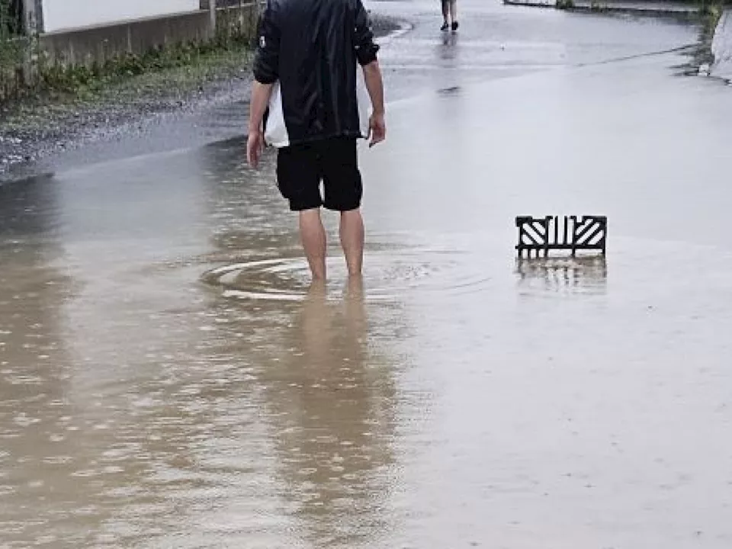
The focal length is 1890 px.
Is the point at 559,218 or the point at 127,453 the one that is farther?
the point at 559,218

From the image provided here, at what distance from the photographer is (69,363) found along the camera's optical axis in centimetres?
736

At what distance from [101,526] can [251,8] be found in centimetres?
2315

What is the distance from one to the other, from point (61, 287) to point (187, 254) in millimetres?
1033

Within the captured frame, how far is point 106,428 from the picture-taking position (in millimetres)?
6327

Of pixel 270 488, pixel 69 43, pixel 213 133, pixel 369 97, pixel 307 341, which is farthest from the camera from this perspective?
pixel 69 43

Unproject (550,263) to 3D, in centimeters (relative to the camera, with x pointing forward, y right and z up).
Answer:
(932, 91, 5)

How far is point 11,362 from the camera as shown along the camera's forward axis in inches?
292

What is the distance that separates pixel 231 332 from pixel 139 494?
7.76 ft

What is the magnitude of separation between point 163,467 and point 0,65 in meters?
13.2

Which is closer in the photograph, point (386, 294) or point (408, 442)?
point (408, 442)

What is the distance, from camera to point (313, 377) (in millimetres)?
7034

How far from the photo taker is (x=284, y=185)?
9.10 m

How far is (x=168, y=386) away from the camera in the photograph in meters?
6.92

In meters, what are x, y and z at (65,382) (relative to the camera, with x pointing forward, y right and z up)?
(7.04, -1.12, -0.40)

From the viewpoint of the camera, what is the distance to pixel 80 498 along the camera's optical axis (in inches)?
216

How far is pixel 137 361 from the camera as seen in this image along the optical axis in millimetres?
7350

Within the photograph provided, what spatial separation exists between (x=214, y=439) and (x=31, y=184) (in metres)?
7.30

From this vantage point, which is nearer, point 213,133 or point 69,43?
point 213,133

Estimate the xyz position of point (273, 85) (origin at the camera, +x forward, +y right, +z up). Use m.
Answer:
(8.92, -0.44, 0.89)

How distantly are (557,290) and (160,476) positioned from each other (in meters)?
3.30

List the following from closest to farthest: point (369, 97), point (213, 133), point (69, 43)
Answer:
point (369, 97)
point (213, 133)
point (69, 43)

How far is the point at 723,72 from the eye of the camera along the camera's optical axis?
21.7 metres
